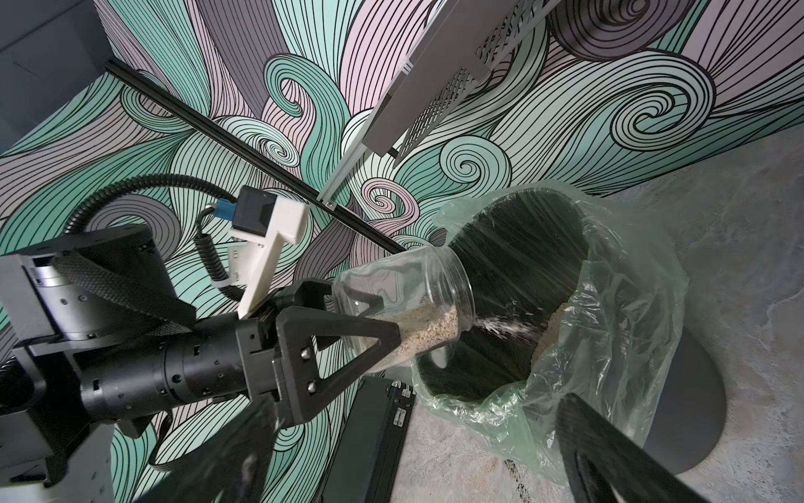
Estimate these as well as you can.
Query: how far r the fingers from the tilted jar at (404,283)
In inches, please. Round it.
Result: 5
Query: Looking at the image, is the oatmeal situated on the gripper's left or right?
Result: right
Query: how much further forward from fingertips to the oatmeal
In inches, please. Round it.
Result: 5
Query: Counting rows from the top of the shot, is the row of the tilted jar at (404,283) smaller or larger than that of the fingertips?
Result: smaller
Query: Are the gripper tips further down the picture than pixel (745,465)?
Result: no
